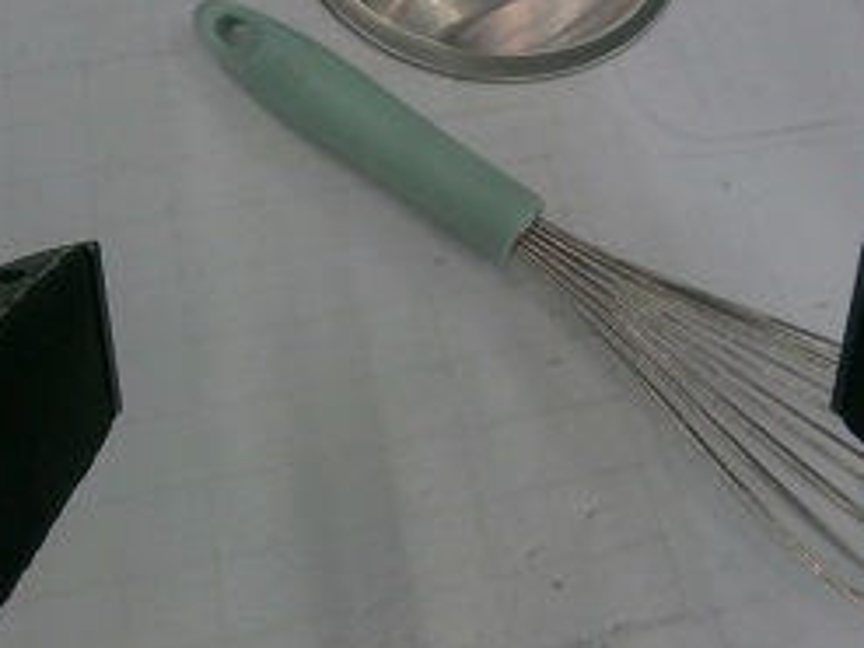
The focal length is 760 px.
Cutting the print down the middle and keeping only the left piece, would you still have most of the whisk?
no
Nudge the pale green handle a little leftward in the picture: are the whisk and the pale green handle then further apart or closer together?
further apart
